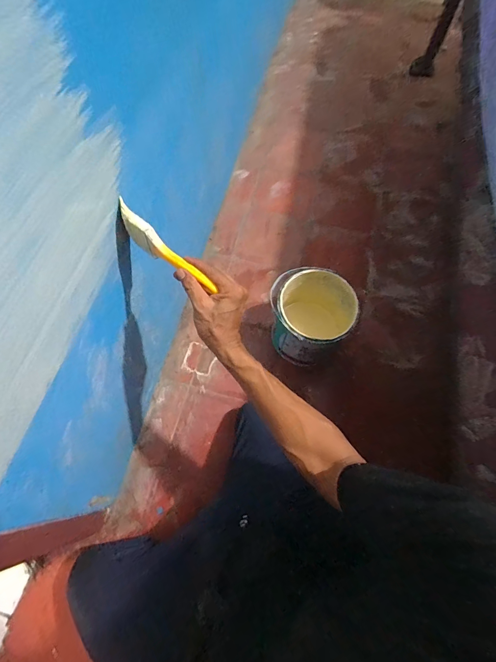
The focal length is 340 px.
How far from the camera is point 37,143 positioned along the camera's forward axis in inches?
13.48

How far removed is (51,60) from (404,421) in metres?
0.927

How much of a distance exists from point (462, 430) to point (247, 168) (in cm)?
100.0

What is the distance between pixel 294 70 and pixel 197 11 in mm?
683

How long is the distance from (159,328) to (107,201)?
349 mm

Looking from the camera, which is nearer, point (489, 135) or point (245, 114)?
point (489, 135)

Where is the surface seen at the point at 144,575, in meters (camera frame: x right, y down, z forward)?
(-0.167, 0.393, 0.551)

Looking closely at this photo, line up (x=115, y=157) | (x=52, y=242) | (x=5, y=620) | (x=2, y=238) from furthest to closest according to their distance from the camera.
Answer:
(x=5, y=620), (x=115, y=157), (x=52, y=242), (x=2, y=238)

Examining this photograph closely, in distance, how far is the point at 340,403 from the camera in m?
0.903

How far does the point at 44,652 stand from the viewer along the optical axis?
2.176 ft

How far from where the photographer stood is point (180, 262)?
1.557 ft

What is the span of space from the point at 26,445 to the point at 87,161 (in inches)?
14.12

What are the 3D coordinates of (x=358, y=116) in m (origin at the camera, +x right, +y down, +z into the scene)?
(0.415, -0.807, 1.293)

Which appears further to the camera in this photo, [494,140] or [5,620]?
[5,620]

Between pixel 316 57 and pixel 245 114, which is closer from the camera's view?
pixel 245 114

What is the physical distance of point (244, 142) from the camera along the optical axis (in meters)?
1.184

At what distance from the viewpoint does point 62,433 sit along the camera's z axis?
1.645 feet

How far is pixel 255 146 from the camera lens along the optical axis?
45.93 inches

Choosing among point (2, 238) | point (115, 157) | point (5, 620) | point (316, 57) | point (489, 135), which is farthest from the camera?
point (316, 57)

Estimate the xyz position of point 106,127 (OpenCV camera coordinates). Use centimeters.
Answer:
(-18.0, -25.8, 43.4)

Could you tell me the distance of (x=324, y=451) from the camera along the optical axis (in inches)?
17.64

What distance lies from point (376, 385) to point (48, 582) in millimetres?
867

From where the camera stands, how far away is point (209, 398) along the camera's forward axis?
0.857 meters
